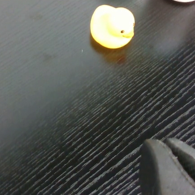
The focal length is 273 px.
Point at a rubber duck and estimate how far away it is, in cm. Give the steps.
Pixel: (112, 25)
Edge pixels: (109, 48), (115, 7)
Apparent span = √((115 − 109)² + (48 − 7)²) = 41 px
Physical span ≈ 4.4 cm
Depth = focal length × physical span / apparent span = 273 × 4.4 / 41 = 29.3 cm
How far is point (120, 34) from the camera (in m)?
0.283
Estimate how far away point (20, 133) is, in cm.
28.0
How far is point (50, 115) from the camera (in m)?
0.285
